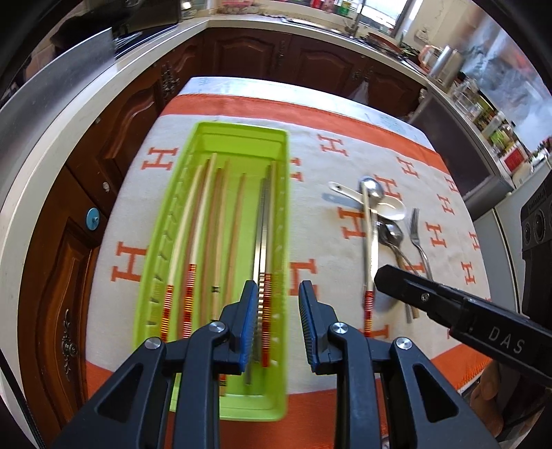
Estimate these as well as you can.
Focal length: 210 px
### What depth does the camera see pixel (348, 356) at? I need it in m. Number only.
0.063

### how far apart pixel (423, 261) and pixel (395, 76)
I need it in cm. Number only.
99.0

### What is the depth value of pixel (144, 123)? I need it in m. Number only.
0.384

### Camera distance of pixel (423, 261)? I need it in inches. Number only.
10.1

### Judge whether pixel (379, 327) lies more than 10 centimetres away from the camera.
Yes.

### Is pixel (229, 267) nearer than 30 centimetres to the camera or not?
Yes.

